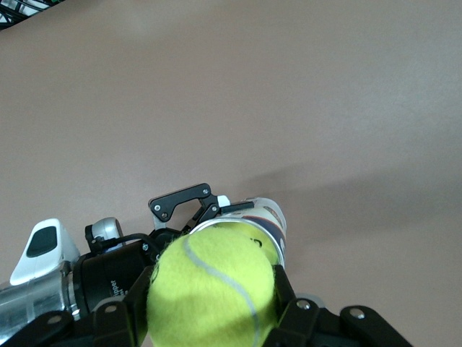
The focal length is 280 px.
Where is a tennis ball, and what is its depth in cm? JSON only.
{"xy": [212, 289], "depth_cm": 11.8}
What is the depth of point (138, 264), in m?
0.223
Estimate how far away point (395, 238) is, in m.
0.365
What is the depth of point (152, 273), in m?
0.135
